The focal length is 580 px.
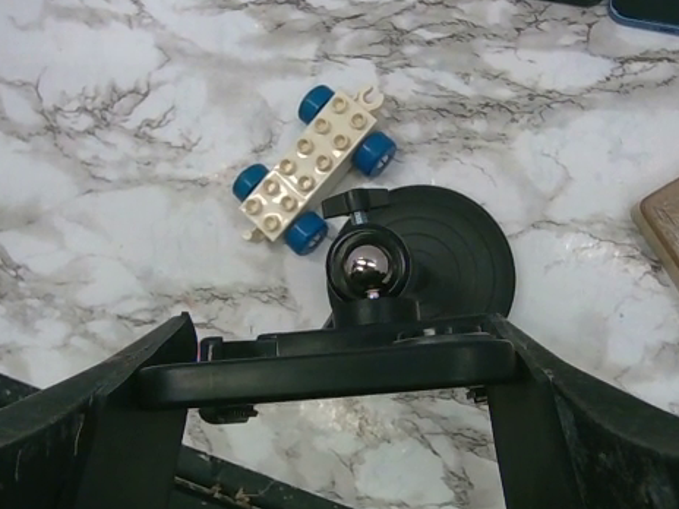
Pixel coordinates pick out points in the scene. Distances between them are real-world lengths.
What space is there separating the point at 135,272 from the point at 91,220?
0.173 ft

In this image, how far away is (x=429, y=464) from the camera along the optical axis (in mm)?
339

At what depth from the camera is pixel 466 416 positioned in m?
0.336

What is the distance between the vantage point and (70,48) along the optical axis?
43.1cm

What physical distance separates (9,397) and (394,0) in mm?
386

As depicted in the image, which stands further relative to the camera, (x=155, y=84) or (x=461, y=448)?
(x=155, y=84)

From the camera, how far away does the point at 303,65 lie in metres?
0.382

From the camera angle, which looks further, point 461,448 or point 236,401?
point 461,448

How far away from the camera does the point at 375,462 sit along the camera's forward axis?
0.348m

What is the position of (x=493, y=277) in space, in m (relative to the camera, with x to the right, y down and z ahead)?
(0.088, 0.013, 0.324)

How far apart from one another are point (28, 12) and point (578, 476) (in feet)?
1.649

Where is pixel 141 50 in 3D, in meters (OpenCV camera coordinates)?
(-0.142, -0.146, 0.415)

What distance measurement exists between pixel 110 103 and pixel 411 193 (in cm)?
23.2

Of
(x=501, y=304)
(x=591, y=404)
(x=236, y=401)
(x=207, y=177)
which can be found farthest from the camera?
(x=207, y=177)

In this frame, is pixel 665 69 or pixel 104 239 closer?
pixel 665 69

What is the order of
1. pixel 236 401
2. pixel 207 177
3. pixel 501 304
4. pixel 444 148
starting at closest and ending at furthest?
pixel 236 401 → pixel 501 304 → pixel 444 148 → pixel 207 177

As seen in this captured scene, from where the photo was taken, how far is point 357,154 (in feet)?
1.124

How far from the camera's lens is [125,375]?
105 mm

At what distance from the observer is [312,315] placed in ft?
1.199

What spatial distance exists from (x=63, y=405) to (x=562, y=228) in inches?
11.77

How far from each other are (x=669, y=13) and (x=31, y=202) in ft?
1.444

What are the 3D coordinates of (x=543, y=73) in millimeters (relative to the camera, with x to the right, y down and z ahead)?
(123, -109, 341)

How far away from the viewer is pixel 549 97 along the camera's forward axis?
339 mm
